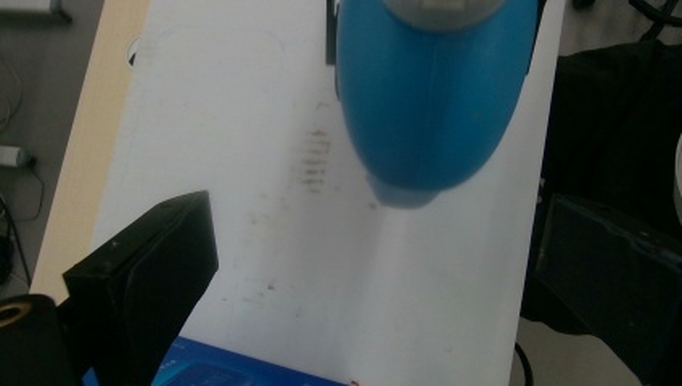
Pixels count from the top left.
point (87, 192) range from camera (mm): 454
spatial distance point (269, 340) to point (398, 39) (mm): 369
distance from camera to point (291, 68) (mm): 415
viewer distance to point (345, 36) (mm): 97
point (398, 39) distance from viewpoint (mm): 84
